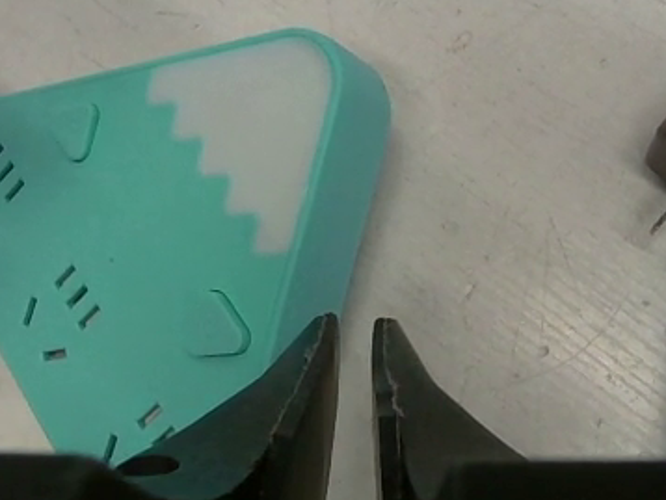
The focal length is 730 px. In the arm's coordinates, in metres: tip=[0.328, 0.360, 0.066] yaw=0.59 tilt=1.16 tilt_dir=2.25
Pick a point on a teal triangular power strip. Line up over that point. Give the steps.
Teal triangular power strip: pixel (149, 222)
Spot straight below the gripper: (396, 363)
Offset right in the picture ~ -0.050 m
Offset up in the picture ~ 0.029 m
Picture right, in the arm's axes = (cos(yaw), sin(yaw)) = (cos(0.59), sin(0.59)) = (0.831, 0.556)
Picture up, in the arm's axes = (-sin(yaw), cos(yaw)) = (-0.556, 0.831)
Move = offset right * picture right + offset up * picture up = -0.050 * (0.831, 0.556) + 0.029 * (-0.556, 0.831) = (-0.058, -0.004) m
Target = tip + move = (0.328, 0.360) + (-0.058, -0.004) = (0.270, 0.356) m
Distance to move = sqrt((-0.058)**2 + (-0.004)**2) = 0.058 m
Already lined up (within 0.02 m)? 0.058 >= 0.02, so no
